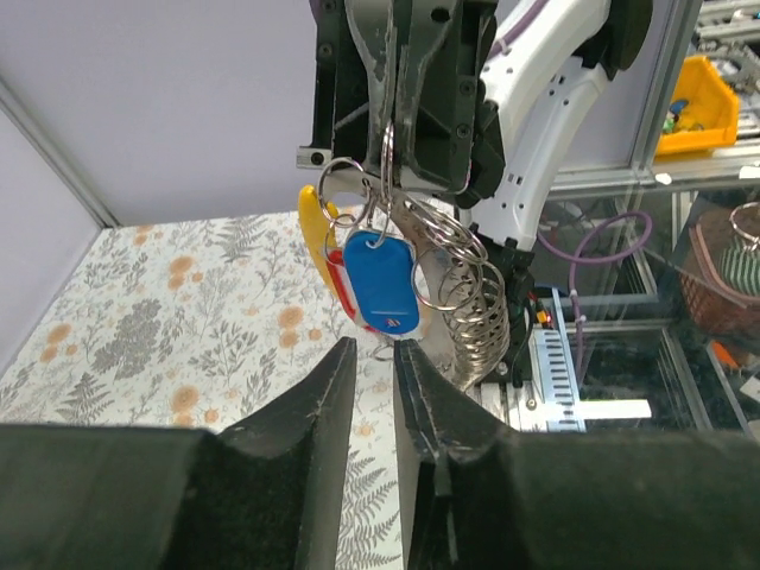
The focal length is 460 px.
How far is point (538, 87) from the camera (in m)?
0.376
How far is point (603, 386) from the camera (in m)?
0.531
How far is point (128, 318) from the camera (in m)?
0.746
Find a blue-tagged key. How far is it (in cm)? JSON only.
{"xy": [378, 270], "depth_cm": 14.1}
